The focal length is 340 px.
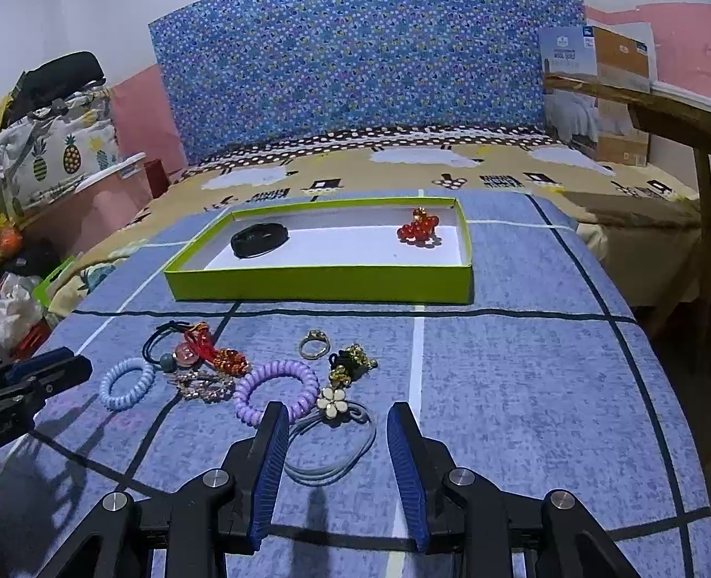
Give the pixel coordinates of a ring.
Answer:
(313, 342)

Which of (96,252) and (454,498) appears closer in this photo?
(454,498)

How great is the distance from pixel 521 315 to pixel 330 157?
0.98 meters

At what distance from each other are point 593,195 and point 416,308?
679 millimetres

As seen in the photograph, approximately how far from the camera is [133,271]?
0.39 m

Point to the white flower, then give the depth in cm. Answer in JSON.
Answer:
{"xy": [333, 400], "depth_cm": 17.7}

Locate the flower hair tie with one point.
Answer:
(333, 449)

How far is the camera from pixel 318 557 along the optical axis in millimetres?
114

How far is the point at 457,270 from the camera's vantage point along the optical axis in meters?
0.24

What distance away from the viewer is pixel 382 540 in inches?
4.67

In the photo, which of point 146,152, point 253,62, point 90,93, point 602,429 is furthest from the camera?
point 146,152

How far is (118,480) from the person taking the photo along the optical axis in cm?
14.3

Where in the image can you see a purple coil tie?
(275,389)

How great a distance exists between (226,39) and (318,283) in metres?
1.50

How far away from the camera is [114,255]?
25.32 inches

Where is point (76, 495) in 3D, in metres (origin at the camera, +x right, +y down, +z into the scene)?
(-0.172, 0.122, 0.130)

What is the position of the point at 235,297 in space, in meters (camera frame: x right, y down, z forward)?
(-0.106, 0.007, 0.293)

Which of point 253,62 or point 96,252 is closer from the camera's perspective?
point 96,252

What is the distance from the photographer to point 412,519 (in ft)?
0.23

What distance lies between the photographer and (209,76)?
1.23m

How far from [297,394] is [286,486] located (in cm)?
6.1
